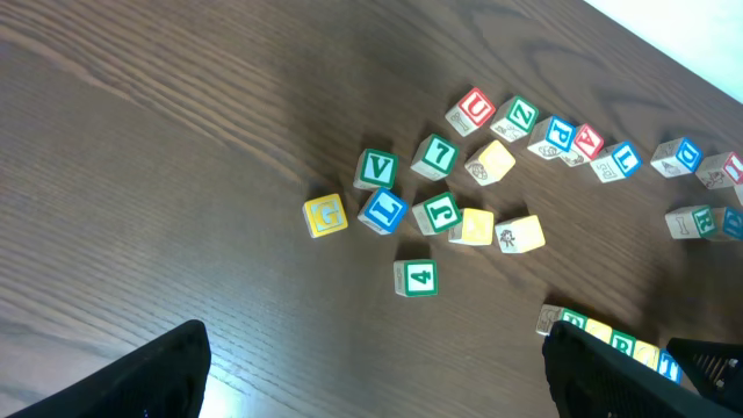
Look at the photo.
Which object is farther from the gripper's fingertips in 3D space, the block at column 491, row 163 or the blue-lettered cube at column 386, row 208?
block
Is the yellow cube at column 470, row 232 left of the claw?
No.
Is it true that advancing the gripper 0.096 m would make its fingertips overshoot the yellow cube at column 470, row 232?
No.
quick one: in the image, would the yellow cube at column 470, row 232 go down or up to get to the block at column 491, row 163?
up
